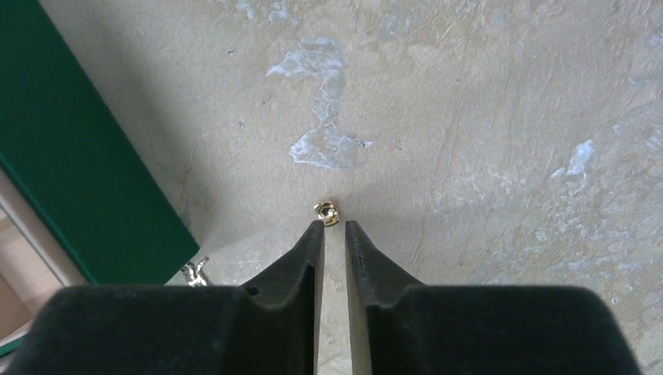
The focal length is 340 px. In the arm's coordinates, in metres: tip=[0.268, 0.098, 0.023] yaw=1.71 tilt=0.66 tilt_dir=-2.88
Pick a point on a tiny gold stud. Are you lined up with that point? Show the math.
Tiny gold stud: pixel (325, 208)
Spot straight below the gripper: (337, 217)
Offset right in the image ≈ -0.006 m
Offset up in the image ≈ 0.004 m
Image right, in the arm's axes = (cos(yaw), sin(yaw)) = (cos(1.71), sin(1.71)) = (-0.139, 0.990)
Image up, in the arm's axes = (-sin(yaw), cos(yaw)) = (-0.990, -0.139)
Move = offset right * image right + offset up * image up = -0.006 * (-0.139, 0.990) + 0.004 * (-0.990, -0.139) = (-0.003, -0.006) m
New position = tip + move = (0.268, 0.098) + (-0.003, -0.006) = (0.265, 0.092) m
Length of the move = sqrt((-0.003)^2 + (-0.006)^2) = 0.007 m
Lined up (within 0.02 m)? 0.007 < 0.02, so yes
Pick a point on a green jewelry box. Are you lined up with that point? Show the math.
Green jewelry box: pixel (77, 176)
Spot straight below the gripper: (337, 217)
Offset right in the image ≈ -0.095 m
Offset up in the image ≈ 0.026 m
Image right, in the arm's axes = (cos(yaw), sin(yaw)) = (cos(1.71), sin(1.71)) = (-0.139, 0.990)
Image up, in the arm's axes = (-sin(yaw), cos(yaw)) = (-0.990, -0.139)
Move = offset right * image right + offset up * image up = -0.095 * (-0.139, 0.990) + 0.026 * (-0.990, -0.139) = (-0.013, -0.098) m
New position = tip + move = (0.268, 0.098) + (-0.013, -0.098) = (0.255, 0.000) m
Length of the move = sqrt((-0.013)^2 + (-0.098)^2) = 0.099 m
Lined up (within 0.02 m)? 0.099 >= 0.02, so no
